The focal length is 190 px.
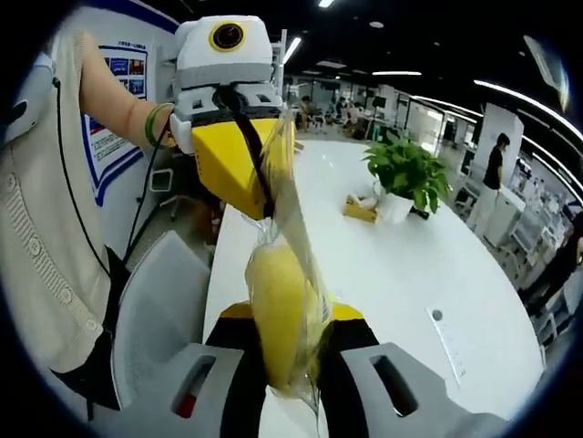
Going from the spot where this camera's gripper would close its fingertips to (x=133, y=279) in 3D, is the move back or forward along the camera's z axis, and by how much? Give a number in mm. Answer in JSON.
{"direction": "forward", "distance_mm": 135}

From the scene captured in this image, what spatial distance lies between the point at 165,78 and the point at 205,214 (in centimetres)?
196.7

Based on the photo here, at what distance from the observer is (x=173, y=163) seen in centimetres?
163.4

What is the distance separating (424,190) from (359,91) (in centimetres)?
589.6

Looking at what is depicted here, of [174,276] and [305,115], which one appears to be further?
[305,115]

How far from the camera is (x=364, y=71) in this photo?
435.7cm

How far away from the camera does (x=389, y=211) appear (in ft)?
2.25

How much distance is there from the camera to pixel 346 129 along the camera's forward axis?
522.9cm

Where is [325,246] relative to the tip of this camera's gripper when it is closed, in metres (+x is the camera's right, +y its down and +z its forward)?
(0.092, 0.043, 0.470)

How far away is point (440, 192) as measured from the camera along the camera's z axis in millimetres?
540

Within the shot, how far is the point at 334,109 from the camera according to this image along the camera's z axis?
5145 mm

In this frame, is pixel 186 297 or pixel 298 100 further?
pixel 298 100

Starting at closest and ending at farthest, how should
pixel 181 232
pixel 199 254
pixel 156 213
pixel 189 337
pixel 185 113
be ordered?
pixel 185 113
pixel 189 337
pixel 199 254
pixel 181 232
pixel 156 213

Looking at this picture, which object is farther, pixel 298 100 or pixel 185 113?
pixel 298 100

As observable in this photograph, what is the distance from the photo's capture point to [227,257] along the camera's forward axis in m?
0.53

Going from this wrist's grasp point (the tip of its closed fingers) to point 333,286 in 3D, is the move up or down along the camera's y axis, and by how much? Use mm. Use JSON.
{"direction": "down", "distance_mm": 130}

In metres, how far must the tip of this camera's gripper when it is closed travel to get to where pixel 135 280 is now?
0.36

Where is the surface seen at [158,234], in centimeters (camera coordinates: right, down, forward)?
(-141.1, 20.1, 164.6)

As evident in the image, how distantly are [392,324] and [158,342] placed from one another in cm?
53.3

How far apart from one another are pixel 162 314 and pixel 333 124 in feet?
19.39

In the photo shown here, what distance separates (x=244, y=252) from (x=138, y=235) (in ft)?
5.88

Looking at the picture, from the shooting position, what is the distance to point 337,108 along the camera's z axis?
513.0 cm

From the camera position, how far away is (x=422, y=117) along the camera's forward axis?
4.29 metres

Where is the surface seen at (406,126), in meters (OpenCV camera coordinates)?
(3.549, -2.788, 4.768)

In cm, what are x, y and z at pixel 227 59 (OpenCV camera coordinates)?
(-5.0, -11.9, 10.4)

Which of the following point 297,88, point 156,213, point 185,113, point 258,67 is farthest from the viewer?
point 297,88

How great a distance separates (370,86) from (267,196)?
6501 millimetres
